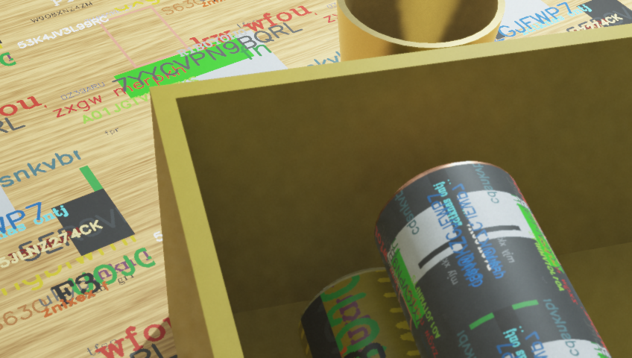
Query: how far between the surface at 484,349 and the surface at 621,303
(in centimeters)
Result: 15.9 centimeters
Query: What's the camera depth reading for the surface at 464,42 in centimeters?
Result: 42.3 centimeters
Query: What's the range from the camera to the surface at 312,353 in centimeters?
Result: 38.0 centimeters
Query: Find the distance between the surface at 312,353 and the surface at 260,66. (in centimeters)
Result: 21.4 centimeters
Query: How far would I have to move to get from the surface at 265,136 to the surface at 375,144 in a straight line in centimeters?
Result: 4.2 centimeters
